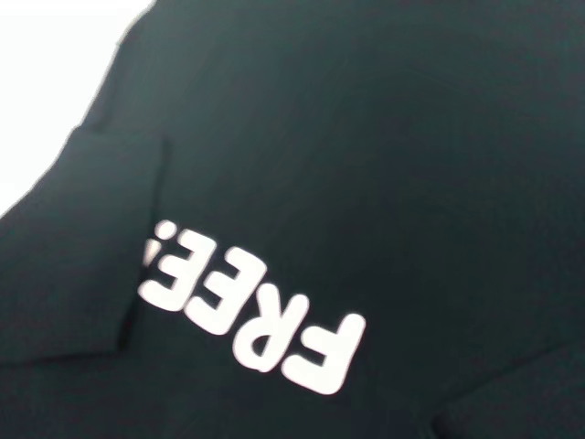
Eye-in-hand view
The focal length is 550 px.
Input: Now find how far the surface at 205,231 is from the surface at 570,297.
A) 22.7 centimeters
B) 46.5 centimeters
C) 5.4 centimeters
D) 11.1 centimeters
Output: A
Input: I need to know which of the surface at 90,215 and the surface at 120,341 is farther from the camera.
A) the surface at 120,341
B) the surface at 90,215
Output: B
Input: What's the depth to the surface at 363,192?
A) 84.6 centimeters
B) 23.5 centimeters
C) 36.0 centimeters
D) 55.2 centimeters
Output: C
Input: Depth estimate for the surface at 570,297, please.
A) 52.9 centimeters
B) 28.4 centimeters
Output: B
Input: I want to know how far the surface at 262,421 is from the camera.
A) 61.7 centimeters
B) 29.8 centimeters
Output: B
